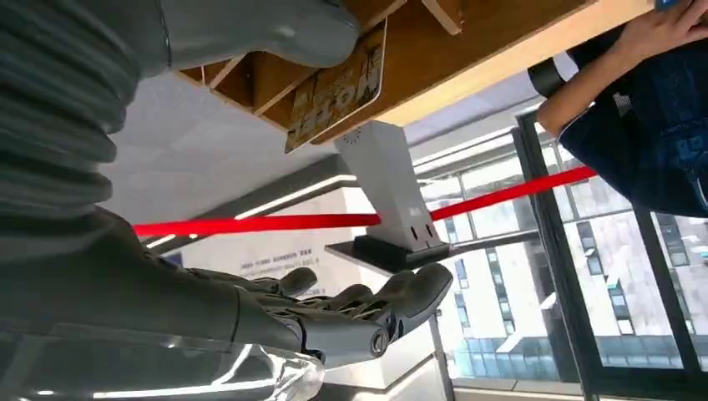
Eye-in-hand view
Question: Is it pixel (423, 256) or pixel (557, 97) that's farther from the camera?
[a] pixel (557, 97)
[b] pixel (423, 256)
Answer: b

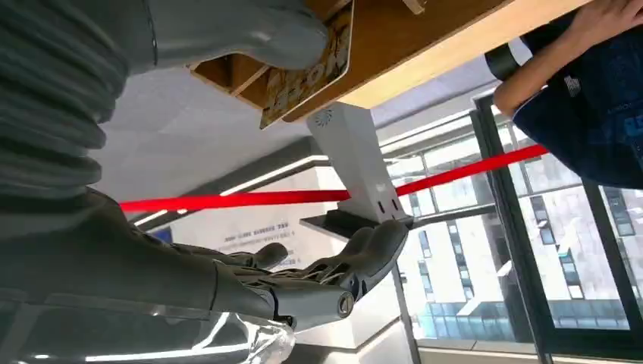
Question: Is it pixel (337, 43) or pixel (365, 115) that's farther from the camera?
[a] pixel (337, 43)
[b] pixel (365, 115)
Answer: b

